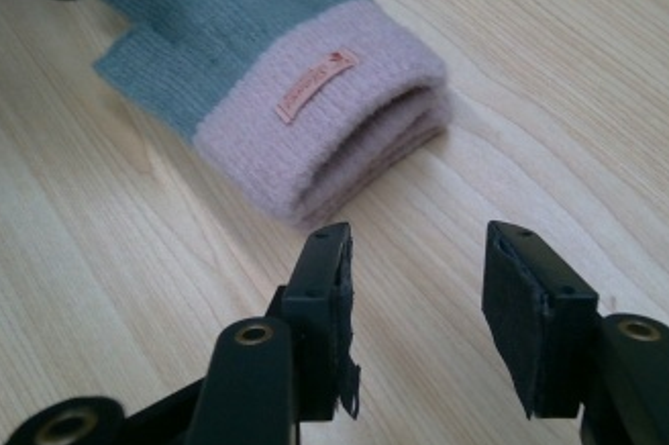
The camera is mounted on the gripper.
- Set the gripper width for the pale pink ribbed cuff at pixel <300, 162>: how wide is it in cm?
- 7.9 cm
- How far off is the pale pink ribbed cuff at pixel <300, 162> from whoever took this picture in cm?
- 14.3 cm
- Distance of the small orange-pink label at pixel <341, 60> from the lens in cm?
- 14.7 cm
